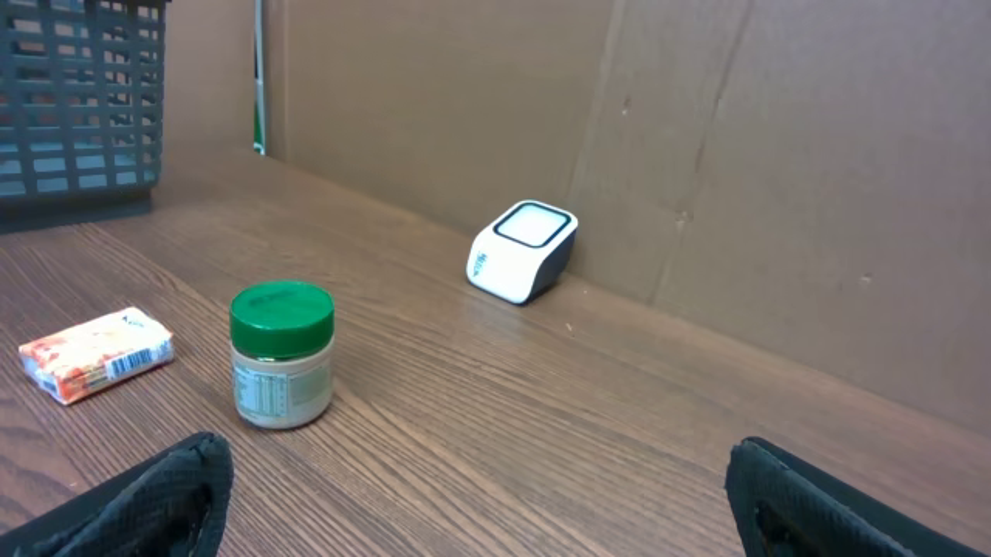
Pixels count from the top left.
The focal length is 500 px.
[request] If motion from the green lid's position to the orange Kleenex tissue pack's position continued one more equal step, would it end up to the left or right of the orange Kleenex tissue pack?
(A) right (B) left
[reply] B
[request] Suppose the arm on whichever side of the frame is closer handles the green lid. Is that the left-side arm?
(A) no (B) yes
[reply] B
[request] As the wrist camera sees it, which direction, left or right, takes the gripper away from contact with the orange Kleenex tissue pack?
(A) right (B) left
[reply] A
